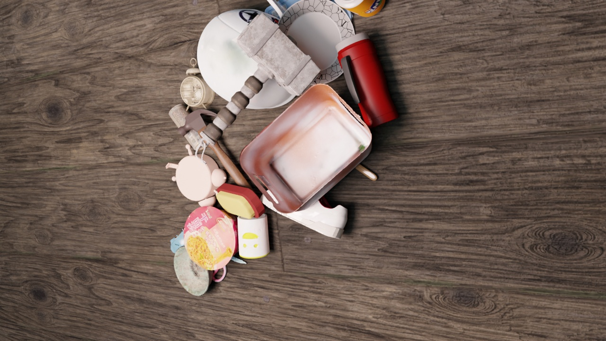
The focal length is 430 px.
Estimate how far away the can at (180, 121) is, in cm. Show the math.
Edge pixels: (173, 106), (199, 147)
Real size across the line of sight ~ 13.6 cm
Size in the image = sqrt((199 - 173)**2 + (147 - 106)**2) = 49 px
Distance from the camera = focal length * real size / size in the image = 430 * 13.6 / 49 = 119.3 cm
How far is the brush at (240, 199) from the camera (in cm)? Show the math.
Edge pixels: (215, 194), (264, 208)
Real size across the line of sight ~ 13.5 cm
Size in the image = sqrt((264 - 215)**2 + (208 - 194)**2) = 51 px
Distance from the camera = focal length * real size / size in the image = 430 * 13.5 / 51 = 113.8 cm
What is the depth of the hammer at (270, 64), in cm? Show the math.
Edge pixels: (298, 48), (202, 145)
Real size across the line of sight ~ 29.2 cm
Size in the image = sqrt((298 - 202)**2 + (145 - 48)**2) = 136 px
Distance from the camera = focal length * real size / size in the image = 430 * 29.2 / 136 = 92.3 cm
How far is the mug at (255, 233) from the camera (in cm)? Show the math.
Edge pixels: (253, 218), (253, 259)
Real size across the line of sight ~ 11.1 cm
Size in the image = 259 - 218 = 41 px
Distance from the camera = focal length * real size / size in the image = 430 * 11.1 / 41 = 116.4 cm
